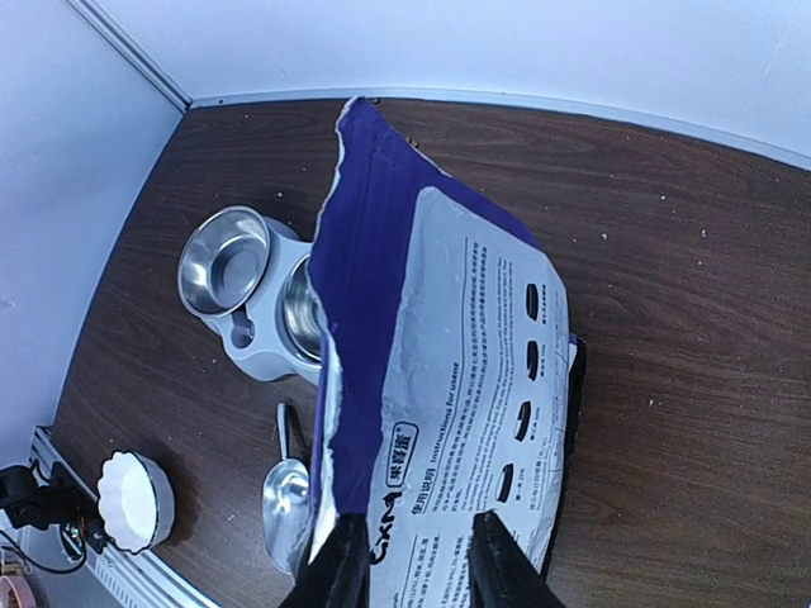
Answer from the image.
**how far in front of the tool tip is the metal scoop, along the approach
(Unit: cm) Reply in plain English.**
Depth-wise, along the approach, the metal scoop lies in front of the fingers by 21.1 centimetres.

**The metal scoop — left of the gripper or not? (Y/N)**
Y

